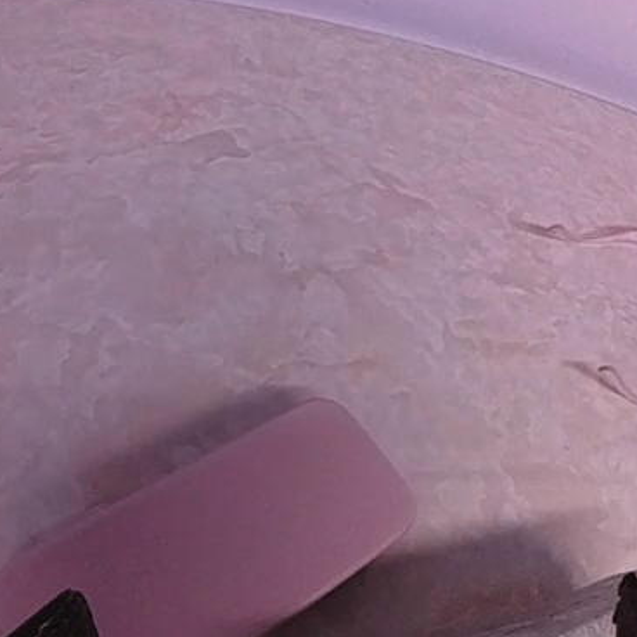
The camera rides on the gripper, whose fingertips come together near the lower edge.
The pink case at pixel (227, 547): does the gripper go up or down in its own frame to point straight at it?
down

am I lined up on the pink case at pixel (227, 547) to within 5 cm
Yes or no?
no

